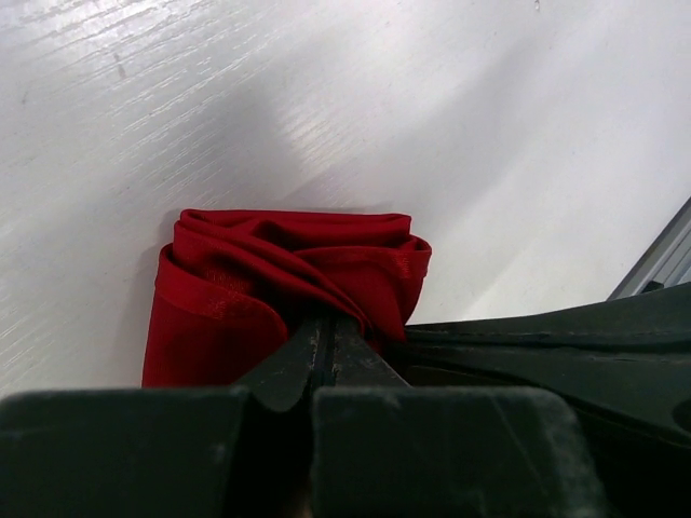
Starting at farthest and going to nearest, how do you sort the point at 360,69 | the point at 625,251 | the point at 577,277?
the point at 625,251 > the point at 577,277 > the point at 360,69

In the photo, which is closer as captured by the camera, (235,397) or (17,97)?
(235,397)

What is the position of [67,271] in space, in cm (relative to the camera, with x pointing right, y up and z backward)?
(-6.9, -0.2, -10.3)

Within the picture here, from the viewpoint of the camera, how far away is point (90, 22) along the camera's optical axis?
90 mm

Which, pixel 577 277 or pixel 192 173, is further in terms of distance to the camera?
pixel 577 277

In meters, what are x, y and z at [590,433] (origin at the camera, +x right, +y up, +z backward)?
(0.046, -0.032, -0.080)

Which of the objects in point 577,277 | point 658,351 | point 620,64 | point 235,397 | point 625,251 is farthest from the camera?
point 625,251

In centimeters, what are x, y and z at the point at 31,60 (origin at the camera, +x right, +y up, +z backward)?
(-6.6, 4.2, -8.7)

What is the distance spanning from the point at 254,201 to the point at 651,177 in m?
0.322

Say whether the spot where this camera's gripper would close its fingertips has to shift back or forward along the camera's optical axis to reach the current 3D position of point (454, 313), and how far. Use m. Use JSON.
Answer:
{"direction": "forward", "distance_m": 0.058}

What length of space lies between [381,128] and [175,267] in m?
0.082

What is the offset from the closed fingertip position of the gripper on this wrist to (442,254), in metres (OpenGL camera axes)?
(0.047, 0.021, -0.038)

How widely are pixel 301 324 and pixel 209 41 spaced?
0.078m

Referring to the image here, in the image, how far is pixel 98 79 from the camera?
94mm

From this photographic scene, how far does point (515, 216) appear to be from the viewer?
21.5 cm

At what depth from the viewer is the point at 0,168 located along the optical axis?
0.089 m

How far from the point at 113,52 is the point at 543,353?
0.389ft

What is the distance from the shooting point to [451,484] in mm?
29

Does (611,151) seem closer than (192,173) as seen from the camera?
No

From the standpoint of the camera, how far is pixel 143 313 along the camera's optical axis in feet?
0.383

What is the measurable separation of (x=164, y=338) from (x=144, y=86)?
0.213ft

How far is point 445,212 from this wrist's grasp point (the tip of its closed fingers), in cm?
6.8

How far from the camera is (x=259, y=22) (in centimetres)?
11.1

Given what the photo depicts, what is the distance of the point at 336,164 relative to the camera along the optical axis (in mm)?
140

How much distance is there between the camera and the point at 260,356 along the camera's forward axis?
12.3 cm

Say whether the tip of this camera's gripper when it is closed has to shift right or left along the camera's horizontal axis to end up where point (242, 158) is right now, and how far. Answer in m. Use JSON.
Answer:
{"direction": "left", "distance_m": 0.024}

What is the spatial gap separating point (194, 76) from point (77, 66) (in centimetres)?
2.6
